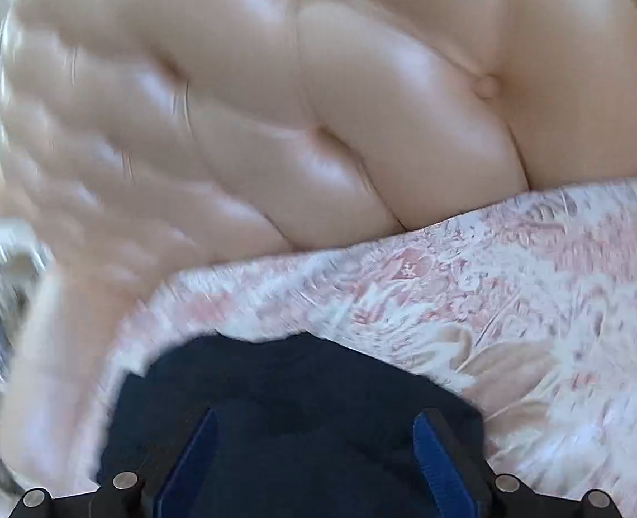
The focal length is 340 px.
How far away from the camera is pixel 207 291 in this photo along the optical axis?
0.465 m

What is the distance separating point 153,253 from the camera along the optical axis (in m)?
0.478

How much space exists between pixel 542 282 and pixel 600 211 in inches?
2.94

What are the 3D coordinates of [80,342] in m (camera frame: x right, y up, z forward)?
(-0.466, -0.143, 0.541)

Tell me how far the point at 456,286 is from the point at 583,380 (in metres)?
0.123

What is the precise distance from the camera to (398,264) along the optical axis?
292 mm

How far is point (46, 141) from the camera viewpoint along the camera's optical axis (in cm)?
30.5

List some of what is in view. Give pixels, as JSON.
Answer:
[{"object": "tufted headboard", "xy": [348, 103]}]

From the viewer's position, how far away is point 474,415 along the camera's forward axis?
172 millimetres

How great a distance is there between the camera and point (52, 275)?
562mm

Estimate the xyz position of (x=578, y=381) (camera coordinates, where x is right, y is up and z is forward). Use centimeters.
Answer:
(16.0, -6.6, 15.7)

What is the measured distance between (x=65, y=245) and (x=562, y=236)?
733mm

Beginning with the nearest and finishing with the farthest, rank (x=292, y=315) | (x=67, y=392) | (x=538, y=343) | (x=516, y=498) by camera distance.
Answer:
1. (x=516, y=498)
2. (x=538, y=343)
3. (x=292, y=315)
4. (x=67, y=392)

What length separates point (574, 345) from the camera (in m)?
0.171

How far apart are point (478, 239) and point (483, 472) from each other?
21.3cm

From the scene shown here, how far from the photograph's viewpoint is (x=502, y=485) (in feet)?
0.198

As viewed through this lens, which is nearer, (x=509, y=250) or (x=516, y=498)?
(x=516, y=498)

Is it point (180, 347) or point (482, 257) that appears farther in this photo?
point (180, 347)
